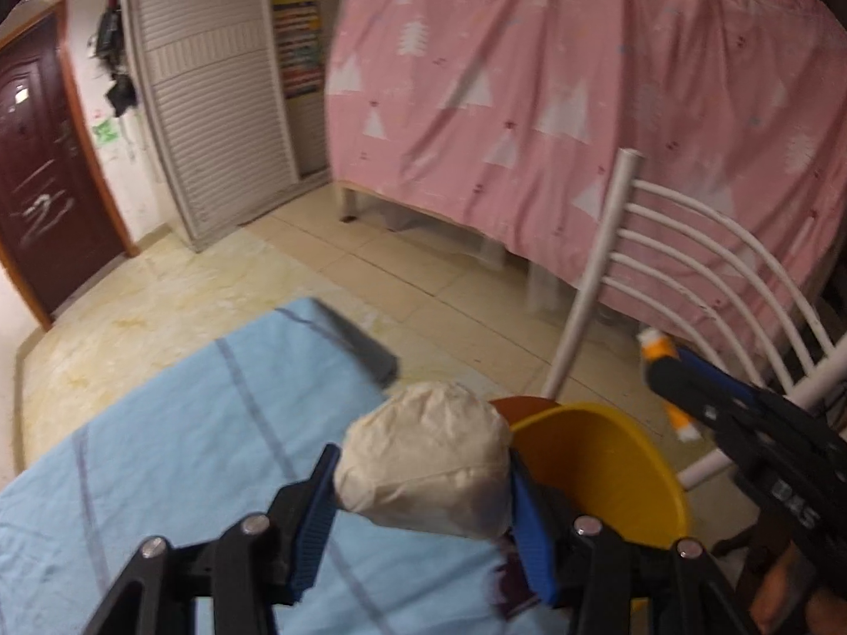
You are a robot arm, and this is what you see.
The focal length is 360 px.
[request] Pick the nearer of the pink curtain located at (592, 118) and the yellow bin.
[reply] yellow bin
[request] When you look at this picture and think about how far things are from the camera, which would you say is nearer, the white slatted chair or the spool?
[reply] spool
[request] Grasp planning: width of the crumpled cream paper ball (centimetres)?
[reply] 5.4
[request] Is the light blue striped cloth nearer to the camera than the crumpled cream paper ball, or the other way round?
[reply] crumpled cream paper ball
